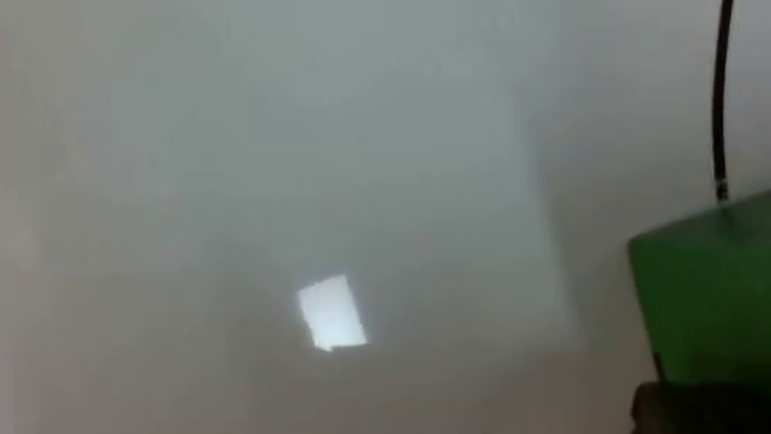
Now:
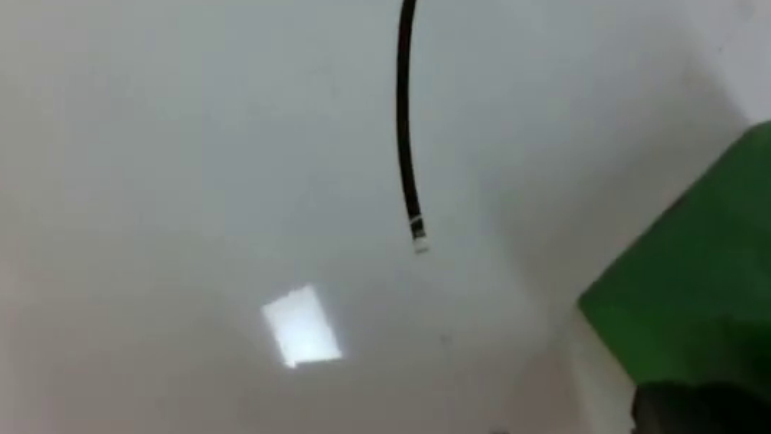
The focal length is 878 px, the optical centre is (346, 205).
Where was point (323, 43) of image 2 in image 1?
[635, 8]
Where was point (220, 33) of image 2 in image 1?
out of view
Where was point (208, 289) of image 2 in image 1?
[518, 232]
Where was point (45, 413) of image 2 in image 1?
[373, 330]
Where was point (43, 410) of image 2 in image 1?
[372, 327]
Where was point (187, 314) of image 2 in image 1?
[498, 253]
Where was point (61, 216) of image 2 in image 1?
[399, 148]
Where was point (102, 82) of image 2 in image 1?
[443, 25]
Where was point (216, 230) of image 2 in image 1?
[528, 177]
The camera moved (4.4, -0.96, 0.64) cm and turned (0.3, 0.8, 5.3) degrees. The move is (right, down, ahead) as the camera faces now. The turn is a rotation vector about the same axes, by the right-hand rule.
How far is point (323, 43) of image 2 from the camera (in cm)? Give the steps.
In image 1: (635, 8)
Lens distortion: small
With the camera's turn undone = (635, 8) rotated by (-0.3, -0.8, -5.3) degrees = (602, -11)
Parallax in x = 602 - 323 = 279 px
Pixels from centre = 602 - 346 = 256 px
Depth = (focal length · move right - pixels from centre · move ahead) / parallax = (878 · 4.4 - 256 · 0.64) / 279 = (3863.2 - 163.84) / 279 = 3699.36 / 279 = 13.3 cm
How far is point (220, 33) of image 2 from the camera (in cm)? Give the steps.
In image 1: out of view, so can't triangulate
Depth by eye ≈ 12.9 cm
